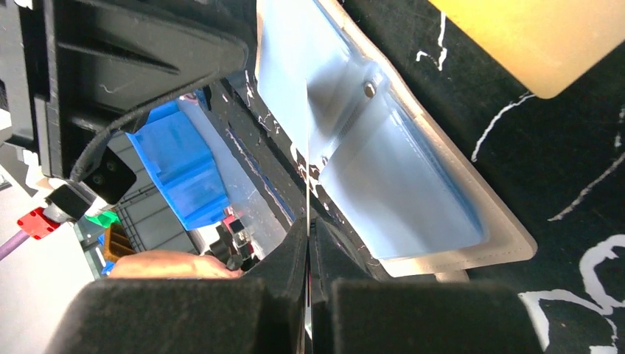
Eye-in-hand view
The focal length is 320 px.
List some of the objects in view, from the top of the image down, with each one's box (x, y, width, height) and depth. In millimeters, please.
1. yellow board: [430, 0, 195, 98]; 67 mm
2. light blue plastic tray: [258, 0, 230, 260]; 144 mm
3. blue plastic bin: [128, 102, 101, 128]; 577 mm
4. gray plastic crate: [108, 133, 91, 121]; 2225 mm

